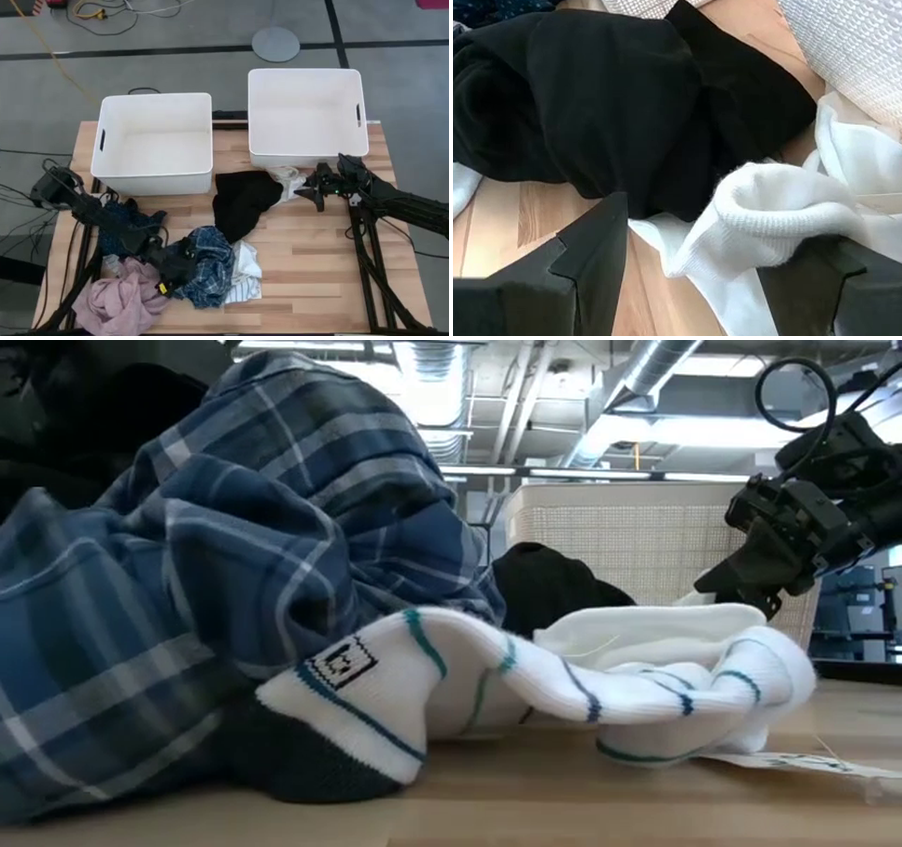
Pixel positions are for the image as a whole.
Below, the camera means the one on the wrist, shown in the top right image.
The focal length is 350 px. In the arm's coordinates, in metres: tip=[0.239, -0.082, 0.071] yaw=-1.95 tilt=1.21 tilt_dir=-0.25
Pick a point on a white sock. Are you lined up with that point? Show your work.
White sock: at (777, 211)
Spot straight below the gripper: (729, 304)
Error right in the picture ~ 0.024 m
Error up in the picture ~ -0.024 m (measured in the arm's xy plane; from this camera angle, the point appears above the landing spot)
Picture right, in the arm's axes = (cos(yaw), sin(yaw)) = (cos(-1.95), sin(-1.95)) = (-0.370, -0.929)
Picture up, in the arm's axes = (-sin(yaw), cos(yaw)) = (0.929, -0.370)
Move = error right * picture right + error up * picture up = 0.024 * (-0.370, -0.929) + (-0.024) * (0.929, -0.370) = (-0.031, -0.013) m
Target = tip + move = (0.239, -0.082) + (-0.031, -0.013) = (0.208, -0.095) m
Length of the move = sqrt((-0.031)**2 + (-0.013)**2) = 0.034 m
Lined up (within 0.02 m)? 0.034 >= 0.02, so no
